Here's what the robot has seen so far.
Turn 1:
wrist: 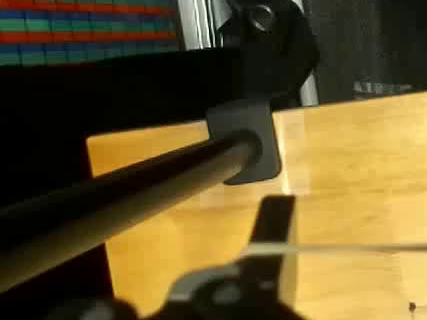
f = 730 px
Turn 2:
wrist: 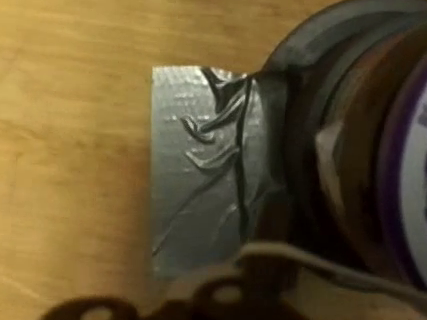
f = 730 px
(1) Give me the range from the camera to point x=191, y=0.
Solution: 246 mm.
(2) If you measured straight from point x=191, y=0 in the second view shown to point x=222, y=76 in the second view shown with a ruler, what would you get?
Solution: 27 mm.
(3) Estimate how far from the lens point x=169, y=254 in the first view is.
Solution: 538 mm.
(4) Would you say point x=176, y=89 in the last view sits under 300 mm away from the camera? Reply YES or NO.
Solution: YES.
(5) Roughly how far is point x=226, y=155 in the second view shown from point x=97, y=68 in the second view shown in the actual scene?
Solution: 50 mm.
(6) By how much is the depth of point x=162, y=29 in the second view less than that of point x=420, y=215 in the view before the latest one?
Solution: 216 mm.
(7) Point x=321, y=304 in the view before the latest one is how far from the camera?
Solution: 500 mm.
